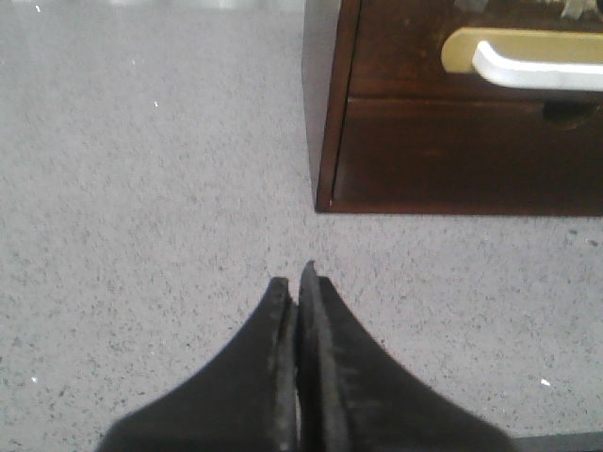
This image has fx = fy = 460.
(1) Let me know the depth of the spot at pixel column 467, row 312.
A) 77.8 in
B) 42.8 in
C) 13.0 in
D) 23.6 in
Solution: C
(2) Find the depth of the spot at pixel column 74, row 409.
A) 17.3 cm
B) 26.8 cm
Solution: B
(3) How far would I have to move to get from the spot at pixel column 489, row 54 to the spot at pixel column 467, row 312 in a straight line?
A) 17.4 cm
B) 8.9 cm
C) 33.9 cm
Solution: A
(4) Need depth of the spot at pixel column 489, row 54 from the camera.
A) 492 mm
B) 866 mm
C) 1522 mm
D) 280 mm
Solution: D
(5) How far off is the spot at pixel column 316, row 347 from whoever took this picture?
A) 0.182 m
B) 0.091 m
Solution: B
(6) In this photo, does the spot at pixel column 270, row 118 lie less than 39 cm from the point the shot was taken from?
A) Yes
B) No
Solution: B
